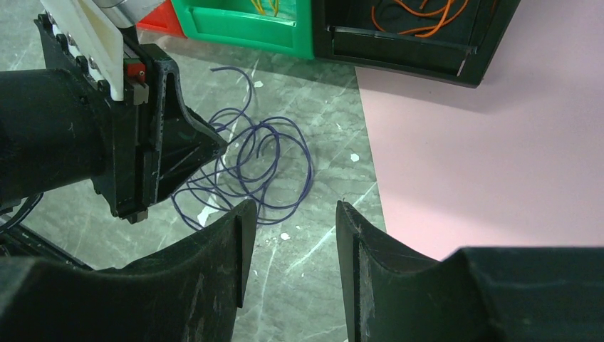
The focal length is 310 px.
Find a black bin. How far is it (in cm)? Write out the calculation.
Pixel: (447, 57)
Endpoints: (313, 43), (498, 43)
Apparent size = 498 - 313 = 185 px
Real size ≈ 12.0 cm
Distance from the camera = focal length * real size / apparent size = 310 * 12.0 / 185 = 20.1 cm
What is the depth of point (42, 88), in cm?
13.5
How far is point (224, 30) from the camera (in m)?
0.251
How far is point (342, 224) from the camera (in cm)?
11.7
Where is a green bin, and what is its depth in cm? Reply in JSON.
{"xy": [225, 21], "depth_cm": 24.6}
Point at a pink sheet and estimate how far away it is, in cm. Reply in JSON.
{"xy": [487, 151], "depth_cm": 23.3}
